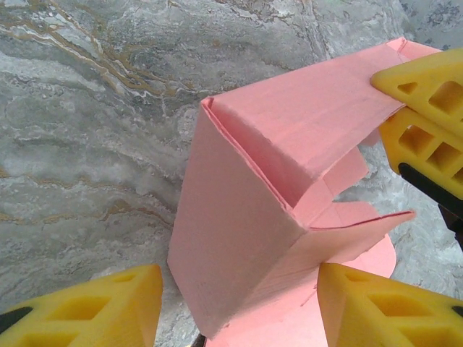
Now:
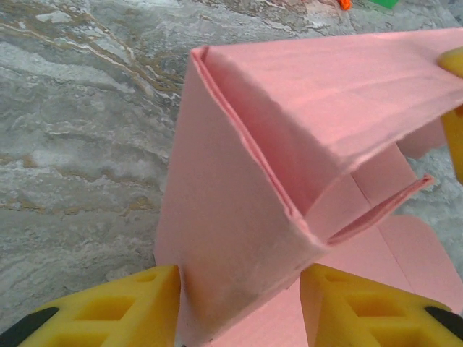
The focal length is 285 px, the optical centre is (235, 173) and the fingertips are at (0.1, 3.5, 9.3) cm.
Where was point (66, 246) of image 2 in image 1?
[49, 254]
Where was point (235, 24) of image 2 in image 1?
[204, 12]
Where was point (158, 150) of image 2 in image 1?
[133, 152]
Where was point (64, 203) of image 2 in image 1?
[43, 212]
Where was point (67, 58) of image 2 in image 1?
[29, 52]
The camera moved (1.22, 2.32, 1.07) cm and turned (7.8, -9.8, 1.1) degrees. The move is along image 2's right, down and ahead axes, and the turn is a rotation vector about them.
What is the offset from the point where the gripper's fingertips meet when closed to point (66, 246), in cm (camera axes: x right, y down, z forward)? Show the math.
Same point in image 1: (49, 254)
Lens distortion: small
With the camera's turn undone = (49, 254) rotated by (-7.8, 9.8, -1.1) degrees = (107, 291)
Shift in y = 291 - 246 = 45 px
Pixels from centre = 291 - 173 = 118 px
Depth = (focal length * move down - pixels from centre * move ahead) / shift = (285 * 2.32 - 118 * 1.07) / 45 = (661.2 - 126.26) / 45 = 534.94 / 45 = 11.9 cm
Right of the camera = (x - centre x) * depth / focal length = (66 - 235) * 11.9 / 285 = -7.1 cm
Down from the camera = (y - centre y) * depth / focal length = (246 - 173) * 11.9 / 285 = 3.0 cm
Offset = (right, down, depth) - fingertips = (-7.1, 3.0, 11.9) - (0.1, 3.5, 9.3) = (-7.2, -0.5, 2.6) cm
Between the fingers? no
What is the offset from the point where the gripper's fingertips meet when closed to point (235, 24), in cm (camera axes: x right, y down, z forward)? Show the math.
Same point in image 1: (204, 12)
Lens distortion: small
With the camera's turn undone = (204, 12) rotated by (-7.8, 9.8, -1.1) degrees = (251, 61)
Shift in y = 61 - 24 = 37 px
Pixels from centre = 61 - 173 = -112 px
Depth = (focal length * move down - pixels from centre * move ahead) / shift = (285 * 2.32 - (-112) * 1.07) / 37 = (661.2 - (-119.84)) / 37 = 781.04 / 37 = 21.1 cm
Right of the camera = (x - centre x) * depth / focal length = (235 - 235) * 21.1 / 285 = 0.0 cm
Down from the camera = (y - centre y) * depth / focal length = (24 - 173) * 21.1 / 285 = -11.0 cm
Offset = (right, down, depth) - fingertips = (0.0, -11.0, 21.1) - (0.1, 3.5, 9.3) = (-0.1, -14.5, 11.8) cm
Between the fingers? no
